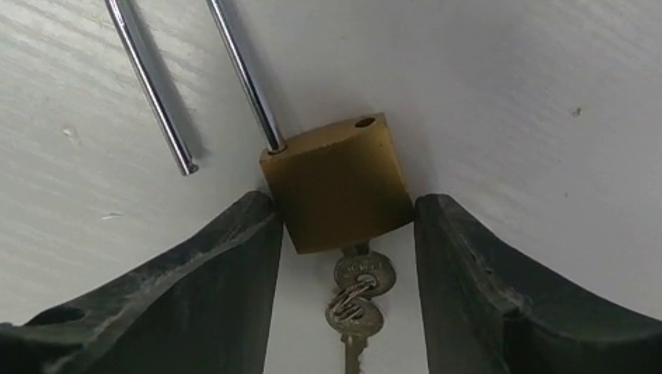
<question>Along the optical axis, what's the offset from the brass padlock at 338,185 to the key at 352,317 (cm)? Format: JSON</question>
<answer>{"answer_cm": 2.6}</answer>
<question>Estimate how far from the lens the spot at 516,324 is. Use cm. Format: JSON</question>
<answer>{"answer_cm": 6.6}</answer>
<question>What's the as-the-crow-flies distance from the key at 352,317 to the brass padlock at 338,185 (cm)? Format: JSON</question>
<answer>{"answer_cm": 4.4}</answer>
<question>What depth does the camera see the spot at 404,147 at (cm)? Format: JSON</question>
<answer>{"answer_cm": 14.7}</answer>
<question>how far the spot at 463,192 from the spot at 142,129
Use cm. Format: JSON</question>
<answer>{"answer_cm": 8.0}</answer>
<question>Find the distance between the spot at 404,147 and the spot at 157,2. Use cm. Format: JSON</question>
<answer>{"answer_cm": 6.6}</answer>
<question>Is the spot at 463,192 nearer the camera than the spot at 456,206 is? Format: JSON</question>
<answer>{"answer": false}</answer>
<question>Compute the depth of the spot at 157,2 in camera coordinates. Use cm. Format: JSON</question>
<answer>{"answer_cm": 12.8}</answer>
